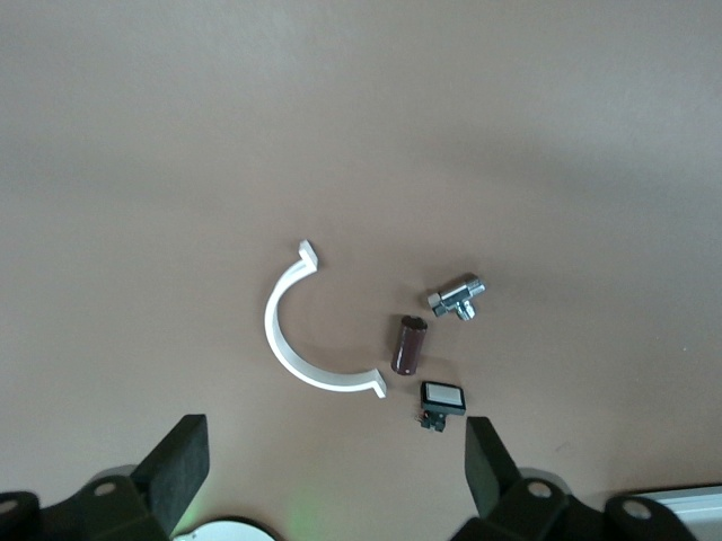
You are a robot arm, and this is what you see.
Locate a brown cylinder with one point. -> [410, 344]
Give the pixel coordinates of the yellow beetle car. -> no yellow beetle car visible
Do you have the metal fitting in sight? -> yes
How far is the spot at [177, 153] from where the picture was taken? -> ~424 mm
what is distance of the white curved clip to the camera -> ~499 mm
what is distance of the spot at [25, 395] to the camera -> ~556 mm
